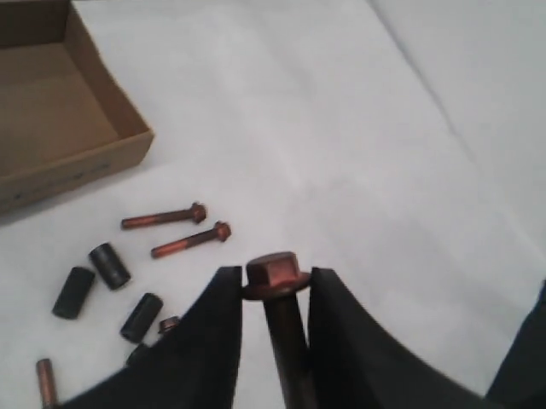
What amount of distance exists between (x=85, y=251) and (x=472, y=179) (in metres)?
0.56

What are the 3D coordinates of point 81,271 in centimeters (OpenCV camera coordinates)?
(-13.8, 6.1, 30.6)

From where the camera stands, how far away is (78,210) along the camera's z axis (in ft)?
1.10

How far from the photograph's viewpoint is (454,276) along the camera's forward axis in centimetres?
53.4

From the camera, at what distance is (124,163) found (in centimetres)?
35.6

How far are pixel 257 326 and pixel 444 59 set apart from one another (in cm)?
52.1

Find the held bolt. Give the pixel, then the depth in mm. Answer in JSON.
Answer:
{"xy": [288, 358], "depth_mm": 109}

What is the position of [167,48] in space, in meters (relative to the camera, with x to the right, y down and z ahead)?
(-0.113, -0.147, 0.453)

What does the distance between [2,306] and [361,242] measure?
1.118ft

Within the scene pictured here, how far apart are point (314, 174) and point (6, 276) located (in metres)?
0.31

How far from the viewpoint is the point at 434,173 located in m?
0.61

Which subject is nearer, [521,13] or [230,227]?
[230,227]

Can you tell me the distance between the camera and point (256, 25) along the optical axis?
54.9cm

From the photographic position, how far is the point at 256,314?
1.226 ft

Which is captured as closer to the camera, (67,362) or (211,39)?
(67,362)

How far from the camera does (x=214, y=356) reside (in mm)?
74

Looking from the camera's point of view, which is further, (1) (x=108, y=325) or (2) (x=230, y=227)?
(2) (x=230, y=227)

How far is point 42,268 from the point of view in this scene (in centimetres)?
30.5
